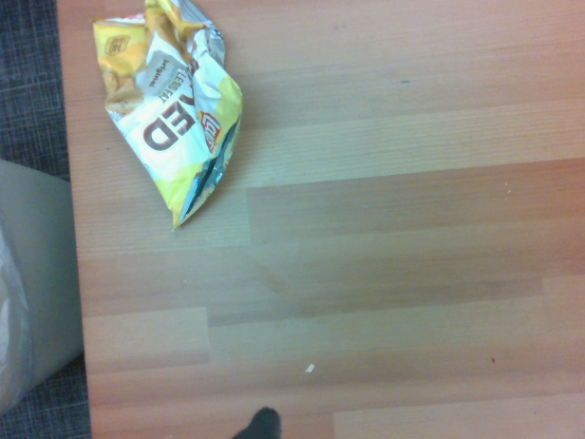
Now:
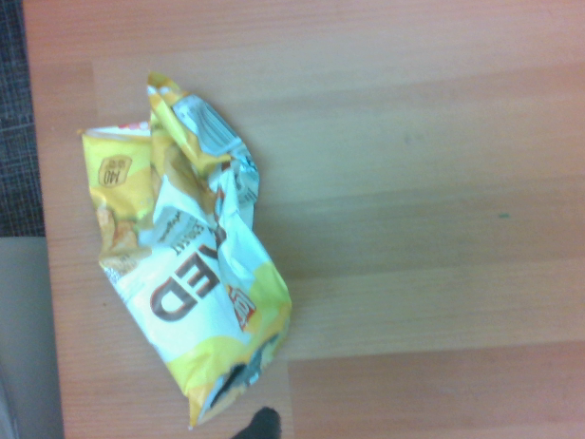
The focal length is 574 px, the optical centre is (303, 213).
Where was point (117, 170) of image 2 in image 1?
[119, 43]
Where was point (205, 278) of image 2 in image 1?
[184, 121]
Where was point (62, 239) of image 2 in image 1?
[77, 101]
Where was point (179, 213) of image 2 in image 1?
[165, 61]
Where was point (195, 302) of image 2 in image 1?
[176, 138]
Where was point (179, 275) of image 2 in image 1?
[165, 116]
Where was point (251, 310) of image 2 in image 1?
[217, 130]
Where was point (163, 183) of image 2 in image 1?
[154, 37]
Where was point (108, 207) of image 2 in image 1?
[112, 71]
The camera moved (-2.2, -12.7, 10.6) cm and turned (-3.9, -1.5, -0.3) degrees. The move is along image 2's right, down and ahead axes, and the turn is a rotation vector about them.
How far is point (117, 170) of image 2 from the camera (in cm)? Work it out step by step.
Match in image 1: (119, 43)
Lens distortion: small
With the camera's turn undone = (119, 43) rotated by (3.9, 1.5, 0.3) degrees = (132, 0)
Disparity in y = 0 - 170 = -170 px
Pixels from centre = 0 - 213 = -213 px
Depth = (focal length * move down - pixels from centre * move ahead) / disparity = (574 * (-12.7) - (-213) * 10.6) / (-170) = (-7289.8 - (-2257.8)) / (-170) = -5032 / (-170) = 29.6 cm
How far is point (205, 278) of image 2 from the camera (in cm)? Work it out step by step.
Match in image 1: (184, 121)
Lens distortion: small
With the camera's turn undone = (184, 121) rotated by (3.9, 1.5, 0.3) degrees = (199, 80)
Disparity in y = 80 - 278 = -198 px
Pixels from centre = 80 - 213 = -133 px
Depth = (focal length * move down - pixels from centre * move ahead) / disparity = (574 * (-12.7) - (-133) * 10.6) / (-198) = (-7289.8 - (-1409.8)) / (-198) = -5880 / (-198) = 29.7 cm
